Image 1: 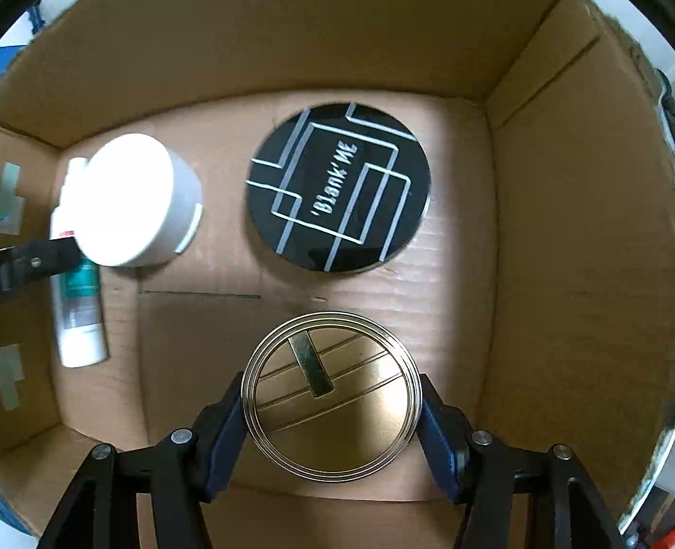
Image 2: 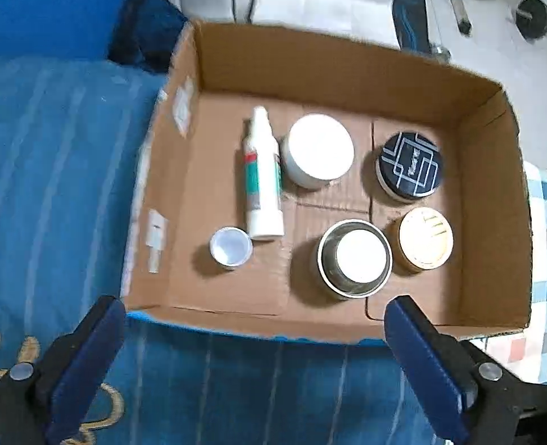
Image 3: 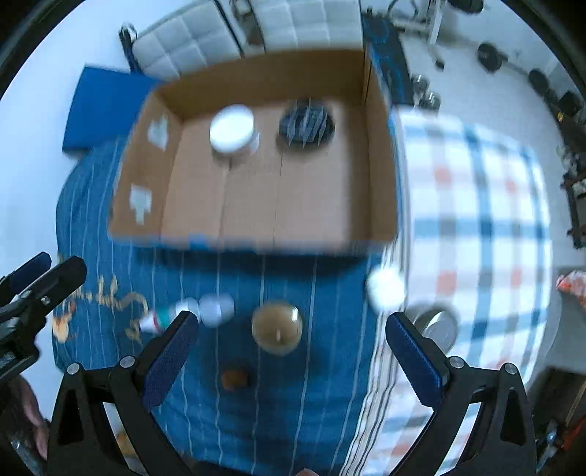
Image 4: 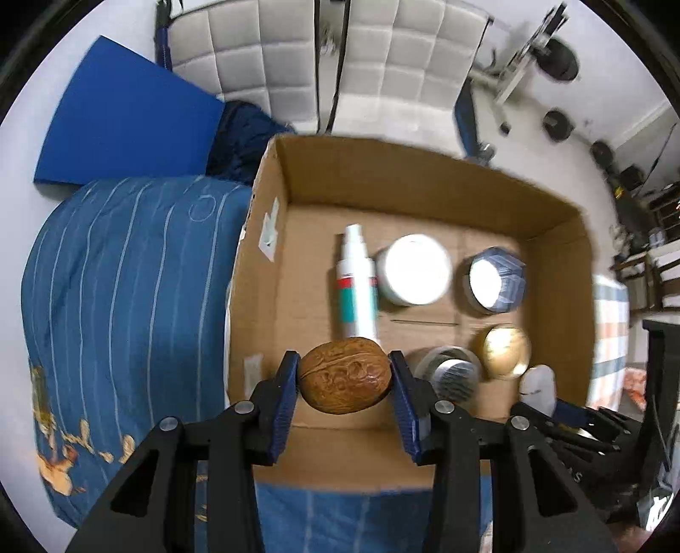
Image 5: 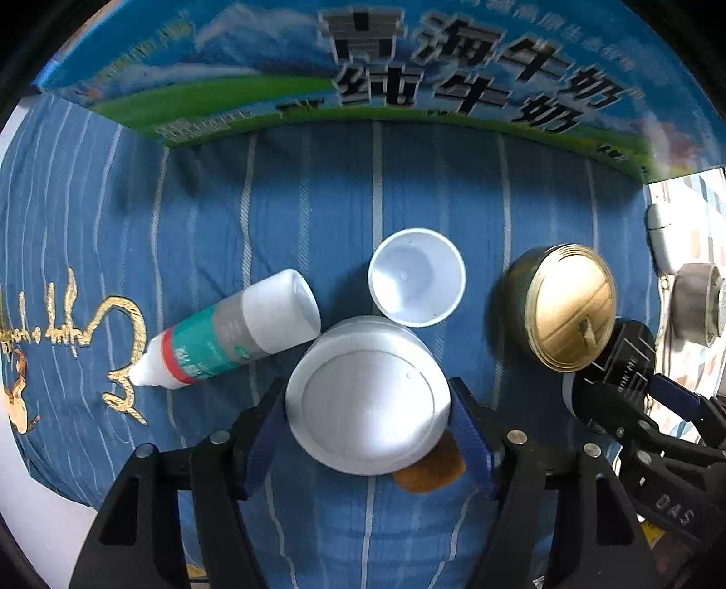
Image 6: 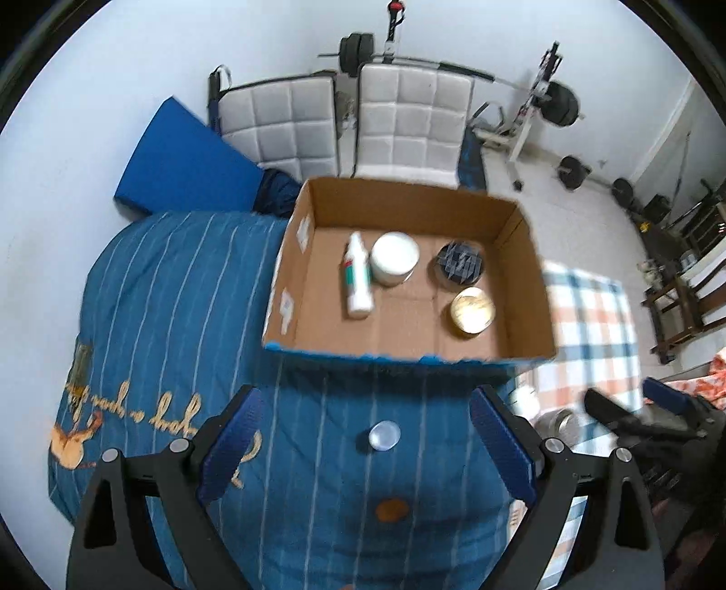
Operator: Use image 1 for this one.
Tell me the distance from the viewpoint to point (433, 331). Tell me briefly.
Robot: Approximately 13.1 centimeters.
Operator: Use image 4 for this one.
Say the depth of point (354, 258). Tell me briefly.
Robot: About 25.0 centimeters from the camera.
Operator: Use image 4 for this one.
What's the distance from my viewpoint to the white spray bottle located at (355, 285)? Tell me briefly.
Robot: Close to 24.4 centimeters.
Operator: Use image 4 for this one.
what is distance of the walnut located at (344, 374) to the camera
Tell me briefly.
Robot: Roughly 10.0 centimeters from the viewpoint.
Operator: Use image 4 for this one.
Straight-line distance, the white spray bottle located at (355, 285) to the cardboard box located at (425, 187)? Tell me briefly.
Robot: Roughly 11.8 centimeters in a straight line.
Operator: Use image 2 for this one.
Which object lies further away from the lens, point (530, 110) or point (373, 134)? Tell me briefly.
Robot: Looks like point (530, 110).
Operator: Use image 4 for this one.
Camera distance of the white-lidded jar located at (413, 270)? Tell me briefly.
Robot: Depth: 24.0 centimeters.
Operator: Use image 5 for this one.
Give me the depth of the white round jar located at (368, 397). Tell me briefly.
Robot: It's about 9.3 centimeters away.
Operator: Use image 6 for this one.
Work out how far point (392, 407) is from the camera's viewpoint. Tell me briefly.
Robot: 37.8 centimeters, roughly.
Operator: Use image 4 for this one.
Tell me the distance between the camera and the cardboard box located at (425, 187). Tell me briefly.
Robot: Maybe 23.5 centimeters.
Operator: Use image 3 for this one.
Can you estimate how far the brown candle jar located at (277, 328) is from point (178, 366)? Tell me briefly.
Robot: About 17.1 centimeters, straight-line.
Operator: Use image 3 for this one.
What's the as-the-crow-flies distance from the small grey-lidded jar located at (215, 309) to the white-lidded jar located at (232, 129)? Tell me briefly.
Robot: About 23.2 centimeters apart.
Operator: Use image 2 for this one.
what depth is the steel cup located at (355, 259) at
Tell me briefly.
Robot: 30.8 centimeters.
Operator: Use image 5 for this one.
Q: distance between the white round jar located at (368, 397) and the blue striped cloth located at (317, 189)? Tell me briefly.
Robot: Roughly 11.7 centimeters.
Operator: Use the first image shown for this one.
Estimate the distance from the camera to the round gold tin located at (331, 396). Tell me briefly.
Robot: Somewhere near 9.5 centimeters.
